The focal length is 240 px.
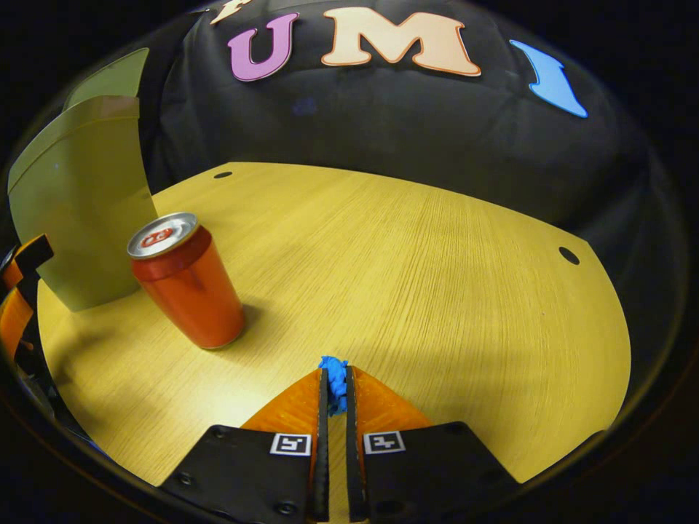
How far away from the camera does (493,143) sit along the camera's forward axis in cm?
36.7

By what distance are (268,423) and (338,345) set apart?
0.338 ft

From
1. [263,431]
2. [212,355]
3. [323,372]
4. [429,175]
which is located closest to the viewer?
[263,431]

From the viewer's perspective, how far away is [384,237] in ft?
1.008

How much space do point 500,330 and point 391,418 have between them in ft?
0.546

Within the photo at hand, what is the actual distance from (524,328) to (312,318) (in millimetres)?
218

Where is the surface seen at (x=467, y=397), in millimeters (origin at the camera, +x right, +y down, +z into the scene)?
(93, 116, 131)

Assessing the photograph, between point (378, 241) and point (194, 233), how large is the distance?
224 millimetres

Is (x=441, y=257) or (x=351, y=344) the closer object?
(x=351, y=344)

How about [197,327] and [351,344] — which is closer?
[197,327]

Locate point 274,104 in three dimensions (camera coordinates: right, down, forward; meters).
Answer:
(-0.211, -0.530, 0.496)

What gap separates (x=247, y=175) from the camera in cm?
56.2

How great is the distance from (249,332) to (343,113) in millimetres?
574

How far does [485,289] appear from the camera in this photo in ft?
0.749

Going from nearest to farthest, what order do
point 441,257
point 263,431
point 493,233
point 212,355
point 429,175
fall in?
point 263,431
point 212,355
point 441,257
point 493,233
point 429,175

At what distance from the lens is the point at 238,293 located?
21.2 cm

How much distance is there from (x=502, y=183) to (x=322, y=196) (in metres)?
0.417

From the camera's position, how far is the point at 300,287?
222mm

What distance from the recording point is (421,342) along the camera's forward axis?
0.570 feet

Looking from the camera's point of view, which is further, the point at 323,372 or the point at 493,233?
the point at 493,233

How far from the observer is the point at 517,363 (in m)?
0.149

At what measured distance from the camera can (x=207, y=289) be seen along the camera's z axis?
0.444 ft

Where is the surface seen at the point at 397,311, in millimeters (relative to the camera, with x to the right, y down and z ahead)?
(44, 51, 201)
